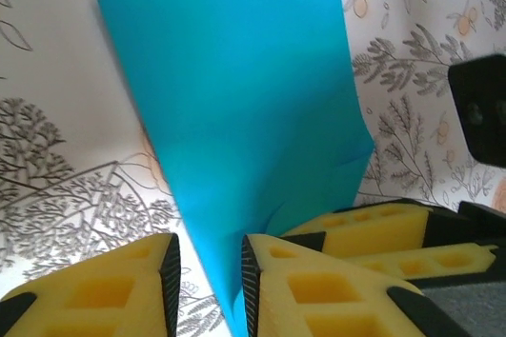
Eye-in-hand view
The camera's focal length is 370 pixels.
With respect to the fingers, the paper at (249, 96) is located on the right.
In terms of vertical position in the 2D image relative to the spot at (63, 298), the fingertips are further up.
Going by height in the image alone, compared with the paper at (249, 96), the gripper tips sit lower.
